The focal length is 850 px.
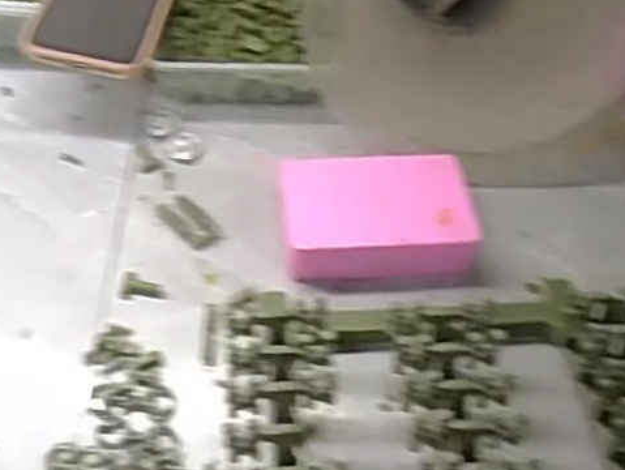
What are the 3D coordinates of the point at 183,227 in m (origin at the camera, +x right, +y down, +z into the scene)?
(-0.079, -0.004, 0.514)

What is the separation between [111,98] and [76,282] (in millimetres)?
158

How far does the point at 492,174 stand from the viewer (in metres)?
0.56

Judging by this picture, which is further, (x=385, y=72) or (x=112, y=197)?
(x=385, y=72)

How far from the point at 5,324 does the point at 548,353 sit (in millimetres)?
299

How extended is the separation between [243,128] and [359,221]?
125 millimetres

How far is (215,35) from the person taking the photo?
60.2cm

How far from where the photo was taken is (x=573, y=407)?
1.527 feet

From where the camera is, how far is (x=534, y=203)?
558 mm

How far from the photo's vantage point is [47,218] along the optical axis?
1.674ft

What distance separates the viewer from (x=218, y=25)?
606mm

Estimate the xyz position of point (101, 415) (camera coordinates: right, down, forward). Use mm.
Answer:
(-109, 93, 434)

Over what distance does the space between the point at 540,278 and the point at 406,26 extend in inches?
8.27

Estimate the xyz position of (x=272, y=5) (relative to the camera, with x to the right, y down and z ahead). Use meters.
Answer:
(-0.029, -0.167, 0.613)

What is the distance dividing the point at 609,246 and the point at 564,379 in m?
0.11

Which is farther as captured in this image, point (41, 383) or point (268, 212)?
point (268, 212)

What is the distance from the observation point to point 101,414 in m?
0.43

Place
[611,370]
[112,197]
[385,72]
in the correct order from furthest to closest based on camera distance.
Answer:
[385,72], [112,197], [611,370]

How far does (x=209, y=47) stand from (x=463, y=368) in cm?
29.5

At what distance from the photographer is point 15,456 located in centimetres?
41.8

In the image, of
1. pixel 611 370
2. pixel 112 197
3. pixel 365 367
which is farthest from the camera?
pixel 112 197

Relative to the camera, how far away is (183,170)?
1.792ft

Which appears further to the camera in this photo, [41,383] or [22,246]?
[22,246]
